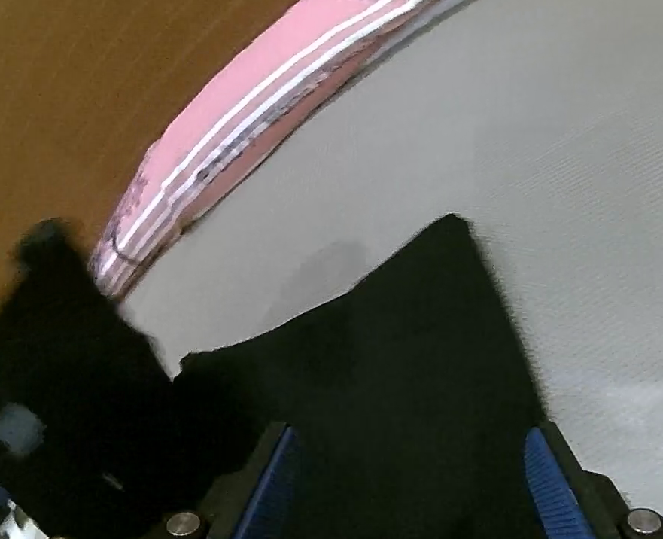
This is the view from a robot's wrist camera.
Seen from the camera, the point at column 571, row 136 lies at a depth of 24 cm.
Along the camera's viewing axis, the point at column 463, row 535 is 16 cm out.
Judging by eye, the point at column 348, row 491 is 21 cm from the camera.
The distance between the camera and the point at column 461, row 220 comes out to 26 cm.
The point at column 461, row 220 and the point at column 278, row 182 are 28 cm apart.
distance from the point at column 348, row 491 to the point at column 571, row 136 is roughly 24 cm
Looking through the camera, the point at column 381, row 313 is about 27 cm away.
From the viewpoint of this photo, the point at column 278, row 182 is 50 cm away.
